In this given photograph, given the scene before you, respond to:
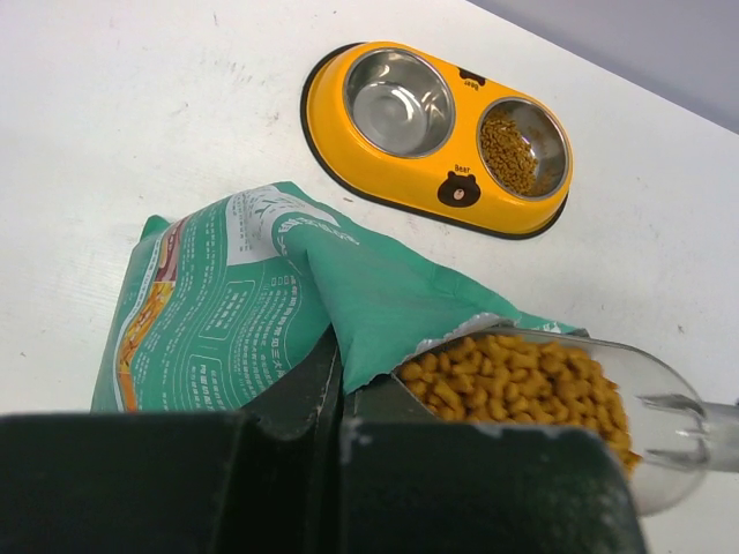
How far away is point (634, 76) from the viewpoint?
2.387 feet

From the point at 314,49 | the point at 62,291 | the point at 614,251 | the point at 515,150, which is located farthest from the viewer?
the point at 614,251

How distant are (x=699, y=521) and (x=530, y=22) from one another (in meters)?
0.741

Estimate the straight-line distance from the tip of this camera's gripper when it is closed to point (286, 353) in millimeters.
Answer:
22

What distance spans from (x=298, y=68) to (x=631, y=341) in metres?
0.567

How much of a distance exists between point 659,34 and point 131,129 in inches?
28.44

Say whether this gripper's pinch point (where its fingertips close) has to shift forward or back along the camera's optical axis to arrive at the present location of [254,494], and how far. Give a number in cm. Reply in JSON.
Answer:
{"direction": "back", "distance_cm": 10.6}

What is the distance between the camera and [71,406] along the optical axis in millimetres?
402

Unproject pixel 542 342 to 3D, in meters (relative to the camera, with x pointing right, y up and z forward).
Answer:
(0.063, -0.022, 0.163)

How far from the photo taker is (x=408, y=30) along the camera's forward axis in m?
0.599

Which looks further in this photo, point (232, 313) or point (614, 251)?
point (614, 251)

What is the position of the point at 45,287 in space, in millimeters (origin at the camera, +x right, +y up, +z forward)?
(-296, -5, 414)

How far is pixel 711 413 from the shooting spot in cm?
17.8

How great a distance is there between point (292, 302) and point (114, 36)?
1.599 feet

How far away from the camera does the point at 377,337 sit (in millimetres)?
108

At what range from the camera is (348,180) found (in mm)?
527

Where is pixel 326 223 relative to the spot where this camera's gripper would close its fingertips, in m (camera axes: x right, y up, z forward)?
(-0.010, 0.038, 0.015)

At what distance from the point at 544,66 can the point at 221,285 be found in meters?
0.671

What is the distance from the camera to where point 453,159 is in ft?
1.741

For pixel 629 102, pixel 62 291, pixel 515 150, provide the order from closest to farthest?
pixel 62 291, pixel 515 150, pixel 629 102

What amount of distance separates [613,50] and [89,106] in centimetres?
72.3

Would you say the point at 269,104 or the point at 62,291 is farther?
the point at 269,104

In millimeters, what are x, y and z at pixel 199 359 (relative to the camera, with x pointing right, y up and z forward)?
(-61, -28, 165)

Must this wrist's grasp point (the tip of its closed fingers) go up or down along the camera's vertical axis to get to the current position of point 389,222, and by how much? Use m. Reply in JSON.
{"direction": "up", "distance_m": 0.088}

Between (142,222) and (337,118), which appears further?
(337,118)

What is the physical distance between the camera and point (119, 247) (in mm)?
441

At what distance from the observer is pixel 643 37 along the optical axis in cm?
66.1
